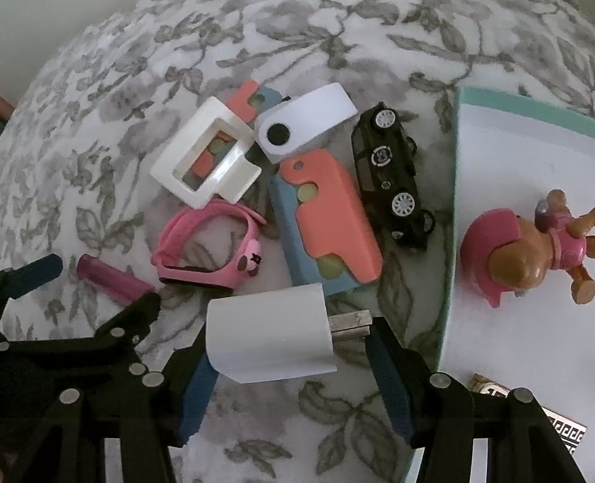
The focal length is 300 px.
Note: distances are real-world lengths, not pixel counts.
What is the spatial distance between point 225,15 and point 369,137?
0.244 m

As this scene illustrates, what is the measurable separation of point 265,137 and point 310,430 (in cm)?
14.0

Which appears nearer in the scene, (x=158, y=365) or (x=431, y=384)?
(x=431, y=384)

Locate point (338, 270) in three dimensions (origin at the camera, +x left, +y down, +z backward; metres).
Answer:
(-0.018, 0.012, -0.127)

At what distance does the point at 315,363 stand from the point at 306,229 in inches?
2.44

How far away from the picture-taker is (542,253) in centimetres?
8.6

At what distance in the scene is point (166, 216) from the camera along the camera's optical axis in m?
0.183

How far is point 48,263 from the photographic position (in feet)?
0.541

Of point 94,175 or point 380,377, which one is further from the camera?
point 94,175

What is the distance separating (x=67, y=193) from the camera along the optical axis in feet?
0.746

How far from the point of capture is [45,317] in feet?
0.641

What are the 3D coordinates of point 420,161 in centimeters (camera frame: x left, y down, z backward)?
(-6.7, -4.4, -15.0)

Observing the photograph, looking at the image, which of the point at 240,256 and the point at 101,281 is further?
the point at 101,281

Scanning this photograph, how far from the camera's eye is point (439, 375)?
0.245ft

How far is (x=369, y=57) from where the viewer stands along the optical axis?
17.7 centimetres

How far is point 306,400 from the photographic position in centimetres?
13.3

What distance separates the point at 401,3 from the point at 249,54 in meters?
0.138

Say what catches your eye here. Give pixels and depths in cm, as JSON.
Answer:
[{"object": "teal-rimmed tray", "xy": [482, 338], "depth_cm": 11.7}, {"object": "white charger block", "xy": [271, 333], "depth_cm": 9.2}]
